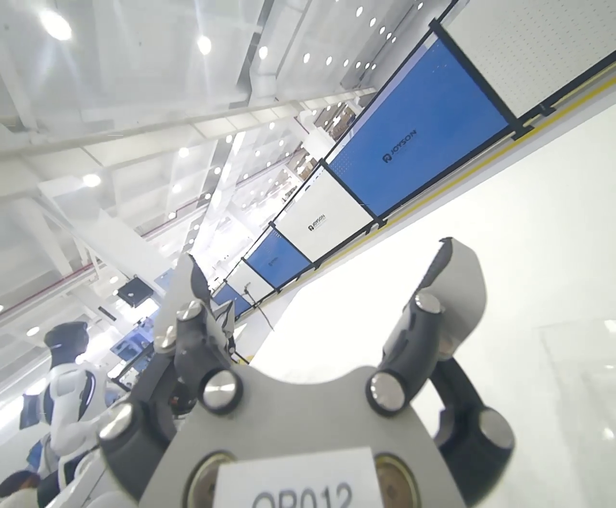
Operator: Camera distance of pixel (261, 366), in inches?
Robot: 23.4 inches
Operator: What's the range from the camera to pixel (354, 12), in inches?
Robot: 264.8 inches
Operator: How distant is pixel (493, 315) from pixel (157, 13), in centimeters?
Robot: 663.2 centimeters
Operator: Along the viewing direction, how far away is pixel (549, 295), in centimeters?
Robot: 19.8 centimeters
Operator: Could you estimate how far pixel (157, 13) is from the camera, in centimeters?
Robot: 405.6 centimeters
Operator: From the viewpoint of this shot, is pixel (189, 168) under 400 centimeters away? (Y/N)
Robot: N
